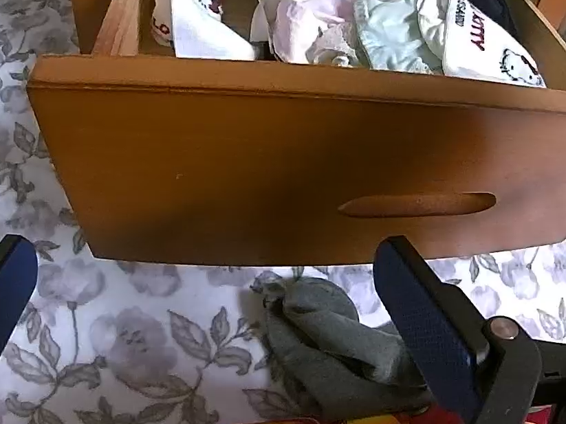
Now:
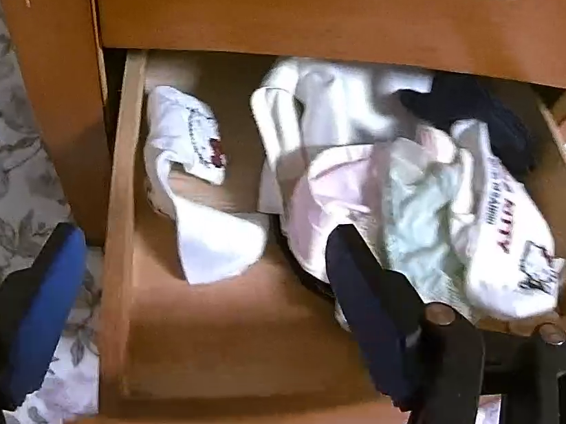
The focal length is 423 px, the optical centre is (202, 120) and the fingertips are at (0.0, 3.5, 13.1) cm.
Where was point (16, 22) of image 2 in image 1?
out of view
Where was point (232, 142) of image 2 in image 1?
[228, 1]
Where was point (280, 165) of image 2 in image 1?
[267, 1]
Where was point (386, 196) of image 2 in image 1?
[358, 6]
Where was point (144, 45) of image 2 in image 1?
out of view
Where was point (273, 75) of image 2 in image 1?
out of view
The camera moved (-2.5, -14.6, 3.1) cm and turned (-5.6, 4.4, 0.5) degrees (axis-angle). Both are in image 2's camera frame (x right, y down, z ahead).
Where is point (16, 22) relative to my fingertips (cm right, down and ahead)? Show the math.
In image 1: out of view, so can't triangulate
Estimated depth ≈ 19.5 cm
Right of the camera ≈ -9.4 cm
Down from the camera ≈ -5.0 cm
Offset = (right, down, depth) − fingertips = (-9.4, -5.0, 19.5) − (0.0, 3.5, 13.1) = (-9.4, -8.5, 6.4) cm
Between the fingers? no
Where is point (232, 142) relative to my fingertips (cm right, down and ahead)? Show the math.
In image 1: (228, 1)
Lens distortion: small
With the camera's turn undone = (228, 1) rotated by (5.6, -4.4, -0.5) degrees = (195, -45)
Parallax in y = -45 − 142 = -187 px
Pixels from centre = -45 − 120 = -165 px
Depth = (focal length × move down − pixels from centre × move ahead) ÷ parallax = (423 × (-14.6) − (-165) × 3.1) ÷ (-187) = (-6175.8 − (-511.5)) ÷ (-187) = -5664.3 ÷ (-187) = 30.3 cm
Right of the camera = (x − centre x) × depth ÷ focal length = (232 − 202) × 30.3 ÷ 423 = 2.1 cm
Down from the camera = (y − centre y) × depth ÷ focal length = (142 − 120) × 30.3 ÷ 423 = 1.6 cm
Offset = (right, down, depth) − fingertips = (2.1, 1.6, 30.3) − (0.0, 3.5, 13.1) = (2.1, -1.9, 17.2) cm
Between the fingers? no
